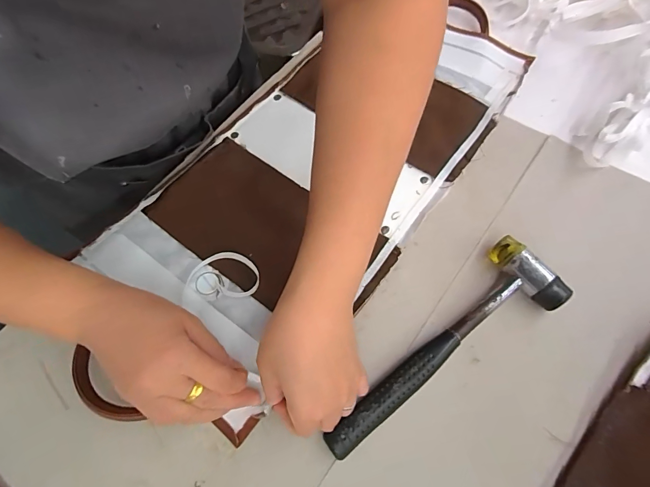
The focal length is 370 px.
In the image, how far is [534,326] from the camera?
0.32 metres

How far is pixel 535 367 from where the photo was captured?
30.1 cm

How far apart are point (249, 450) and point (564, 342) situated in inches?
10.60

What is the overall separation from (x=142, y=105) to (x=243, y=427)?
9.37 inches

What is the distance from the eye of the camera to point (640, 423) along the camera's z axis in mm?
266

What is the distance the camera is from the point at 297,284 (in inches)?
8.97

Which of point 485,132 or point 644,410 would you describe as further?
point 485,132

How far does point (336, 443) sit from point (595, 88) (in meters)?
0.49

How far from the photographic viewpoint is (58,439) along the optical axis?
11.43 inches

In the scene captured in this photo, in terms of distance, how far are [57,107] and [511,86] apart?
44.8 centimetres

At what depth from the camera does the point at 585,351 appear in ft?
0.99

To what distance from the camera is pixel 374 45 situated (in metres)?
0.21

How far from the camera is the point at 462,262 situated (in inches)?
13.70

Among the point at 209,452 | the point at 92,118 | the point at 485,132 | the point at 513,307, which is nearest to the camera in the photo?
the point at 92,118

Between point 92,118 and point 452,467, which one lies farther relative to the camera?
point 452,467

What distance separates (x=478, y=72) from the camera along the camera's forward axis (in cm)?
44.5

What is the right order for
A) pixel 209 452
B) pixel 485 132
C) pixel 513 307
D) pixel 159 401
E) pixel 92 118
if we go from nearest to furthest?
1. pixel 92 118
2. pixel 159 401
3. pixel 209 452
4. pixel 513 307
5. pixel 485 132

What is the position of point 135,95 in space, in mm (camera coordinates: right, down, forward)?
(-109, -86, 214)

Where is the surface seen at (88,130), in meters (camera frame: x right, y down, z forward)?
(-0.125, -0.060, 0.197)

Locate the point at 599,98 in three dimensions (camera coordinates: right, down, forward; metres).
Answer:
(0.318, -0.168, 0.428)

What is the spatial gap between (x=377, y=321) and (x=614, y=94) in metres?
0.39

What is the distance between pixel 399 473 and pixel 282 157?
335 millimetres
